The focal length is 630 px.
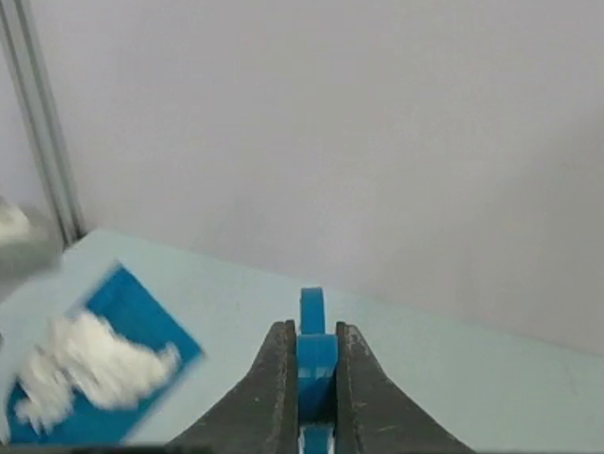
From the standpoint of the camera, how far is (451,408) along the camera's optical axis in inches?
24.71

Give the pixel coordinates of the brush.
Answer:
[313, 316]

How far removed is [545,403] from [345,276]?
288mm

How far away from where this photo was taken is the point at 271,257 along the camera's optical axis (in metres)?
0.835

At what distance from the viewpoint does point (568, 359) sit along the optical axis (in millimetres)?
685

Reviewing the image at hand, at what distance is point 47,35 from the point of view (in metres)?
0.805

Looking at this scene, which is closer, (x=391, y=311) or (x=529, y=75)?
(x=529, y=75)

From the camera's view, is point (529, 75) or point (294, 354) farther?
point (529, 75)

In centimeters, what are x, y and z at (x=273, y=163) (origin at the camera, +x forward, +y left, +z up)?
(75.8, 3.6, 7.7)

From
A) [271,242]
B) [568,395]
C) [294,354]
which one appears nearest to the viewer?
[294,354]

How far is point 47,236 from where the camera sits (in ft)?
1.013

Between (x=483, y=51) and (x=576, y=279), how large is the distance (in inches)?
10.53

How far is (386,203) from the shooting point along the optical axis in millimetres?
721

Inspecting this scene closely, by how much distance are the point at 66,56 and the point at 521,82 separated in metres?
0.557

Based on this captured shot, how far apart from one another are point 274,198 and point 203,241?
0.483 feet

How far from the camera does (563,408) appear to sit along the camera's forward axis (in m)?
0.624

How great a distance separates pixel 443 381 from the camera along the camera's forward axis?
0.660 metres

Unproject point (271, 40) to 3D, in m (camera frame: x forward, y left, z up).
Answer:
(0.680, 0.033, 0.199)
